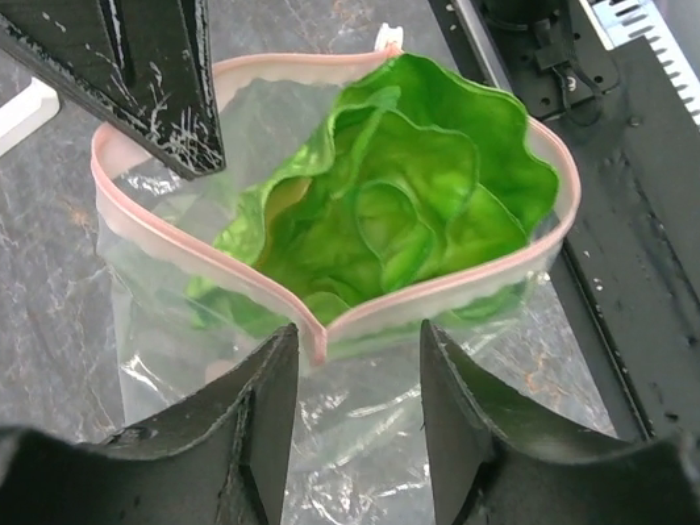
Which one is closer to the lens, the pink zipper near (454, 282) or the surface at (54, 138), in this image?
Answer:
The pink zipper near (454, 282).
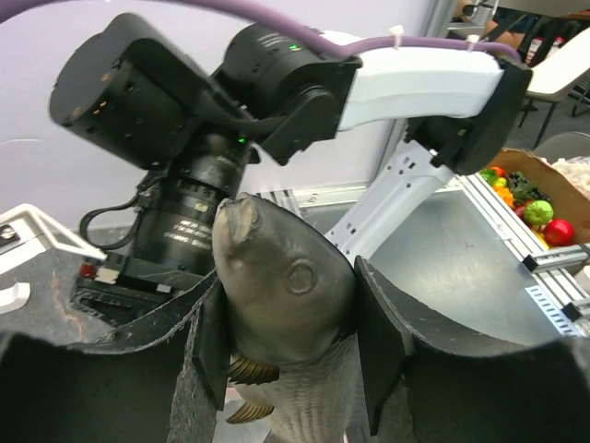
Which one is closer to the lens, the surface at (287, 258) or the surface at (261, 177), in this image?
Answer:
The surface at (287, 258).
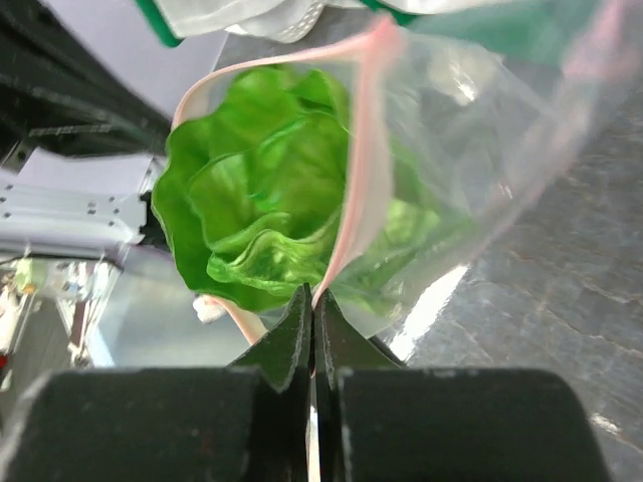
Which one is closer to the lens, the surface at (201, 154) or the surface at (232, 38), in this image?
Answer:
The surface at (201, 154).
